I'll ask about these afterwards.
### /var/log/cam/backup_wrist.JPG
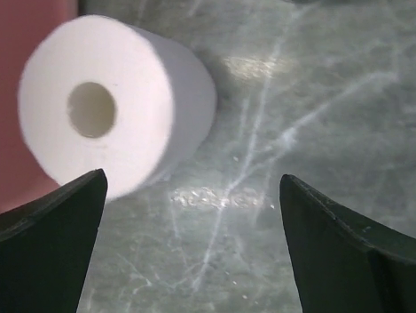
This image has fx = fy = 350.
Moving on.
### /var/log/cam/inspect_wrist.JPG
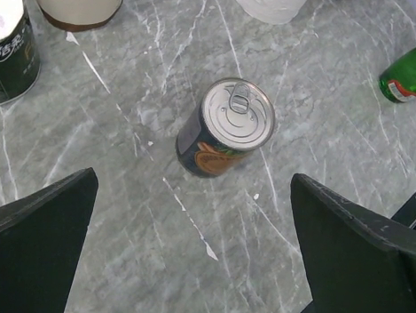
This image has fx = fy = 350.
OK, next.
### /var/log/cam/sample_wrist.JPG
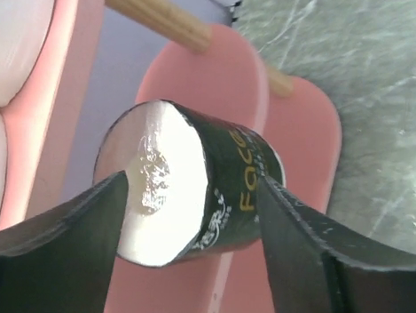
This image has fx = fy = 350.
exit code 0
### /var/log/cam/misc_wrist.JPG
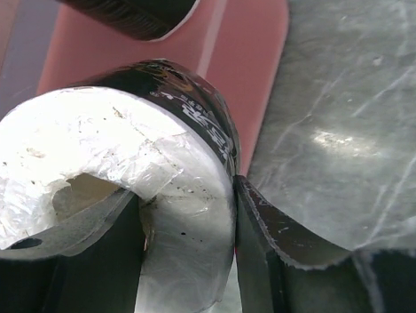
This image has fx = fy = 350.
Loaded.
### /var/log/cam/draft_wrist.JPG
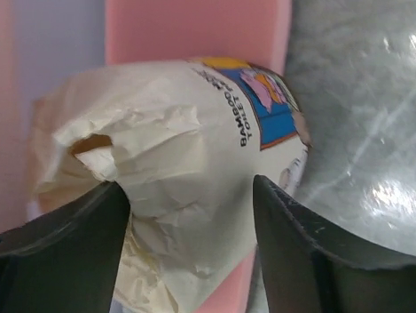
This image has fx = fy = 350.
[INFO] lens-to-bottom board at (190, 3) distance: 24.8 cm
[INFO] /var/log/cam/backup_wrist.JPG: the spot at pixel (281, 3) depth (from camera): 26.5 cm
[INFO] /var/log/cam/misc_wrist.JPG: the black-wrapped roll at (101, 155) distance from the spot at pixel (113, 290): 4.4 cm
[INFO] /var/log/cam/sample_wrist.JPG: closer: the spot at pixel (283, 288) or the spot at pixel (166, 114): The spot at pixel (283, 288)
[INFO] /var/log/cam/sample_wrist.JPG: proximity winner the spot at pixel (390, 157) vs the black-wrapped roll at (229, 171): The black-wrapped roll at (229, 171)
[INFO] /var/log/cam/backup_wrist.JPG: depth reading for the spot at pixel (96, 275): 36.0 cm
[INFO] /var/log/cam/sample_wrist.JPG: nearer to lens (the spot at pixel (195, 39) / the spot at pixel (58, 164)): The spot at pixel (58, 164)
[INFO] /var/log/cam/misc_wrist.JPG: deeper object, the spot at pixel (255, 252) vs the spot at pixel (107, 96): The spot at pixel (107, 96)
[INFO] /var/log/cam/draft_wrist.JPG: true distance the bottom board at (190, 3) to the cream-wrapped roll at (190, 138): 16.2 cm
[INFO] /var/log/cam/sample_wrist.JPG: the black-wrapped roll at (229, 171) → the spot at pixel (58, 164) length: 8.9 cm
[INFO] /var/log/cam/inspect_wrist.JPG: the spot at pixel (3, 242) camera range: 8.5 cm
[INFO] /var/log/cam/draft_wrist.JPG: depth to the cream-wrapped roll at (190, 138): 12.4 cm
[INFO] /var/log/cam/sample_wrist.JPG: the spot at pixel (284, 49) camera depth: 51.7 cm
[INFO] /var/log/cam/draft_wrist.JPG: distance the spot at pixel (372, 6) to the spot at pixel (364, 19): 0.8 cm
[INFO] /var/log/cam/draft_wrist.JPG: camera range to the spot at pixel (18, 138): 11.1 cm
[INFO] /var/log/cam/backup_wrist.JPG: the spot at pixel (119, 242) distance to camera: 34.5 cm
